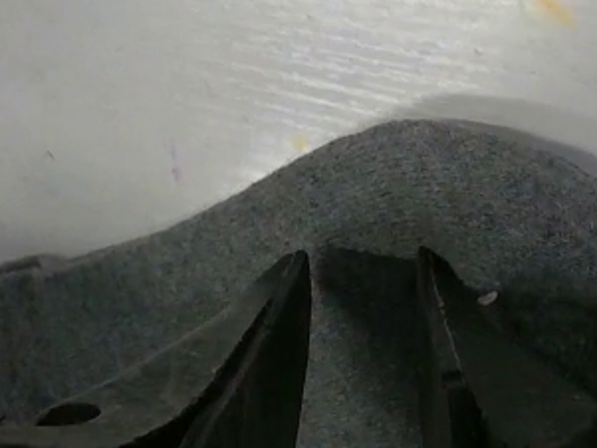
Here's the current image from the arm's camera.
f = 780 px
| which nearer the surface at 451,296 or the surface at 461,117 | The surface at 451,296. |
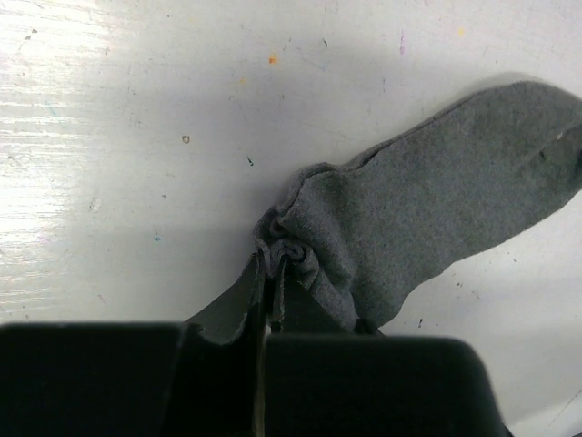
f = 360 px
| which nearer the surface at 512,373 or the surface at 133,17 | The surface at 133,17. |
